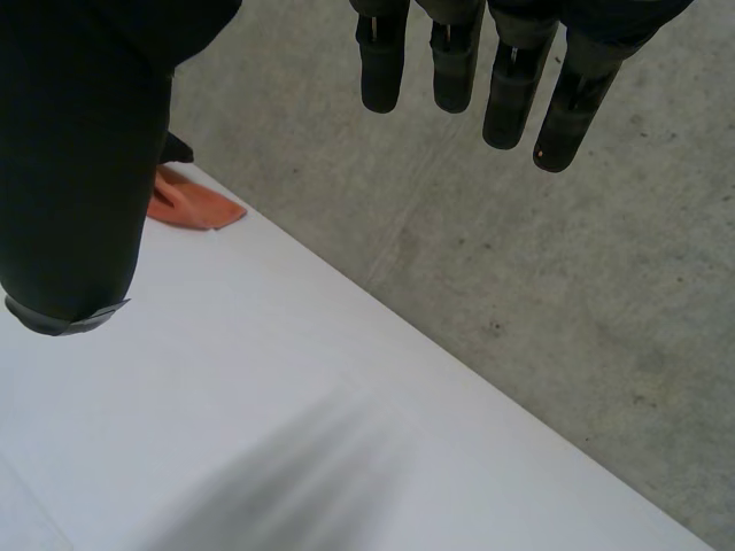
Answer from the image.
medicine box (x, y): no medicine box in this image
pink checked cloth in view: no
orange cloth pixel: column 190, row 206
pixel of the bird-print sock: not visible
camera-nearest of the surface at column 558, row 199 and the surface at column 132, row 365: the surface at column 132, row 365
